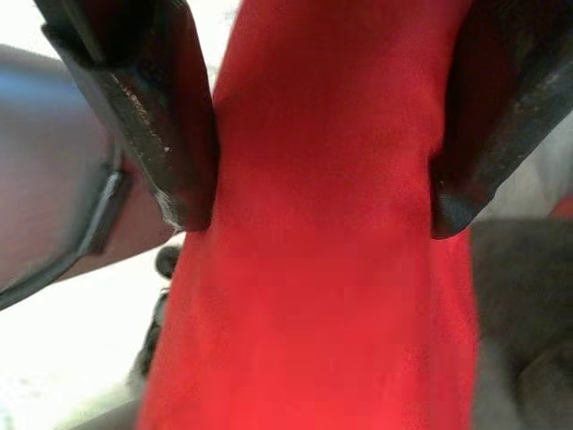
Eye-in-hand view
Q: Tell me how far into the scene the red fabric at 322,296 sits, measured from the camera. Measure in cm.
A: 7
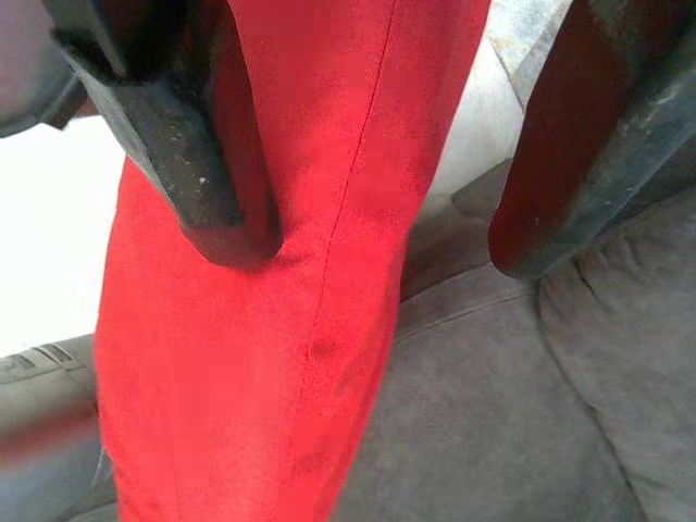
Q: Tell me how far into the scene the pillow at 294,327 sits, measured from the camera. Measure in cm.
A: 10
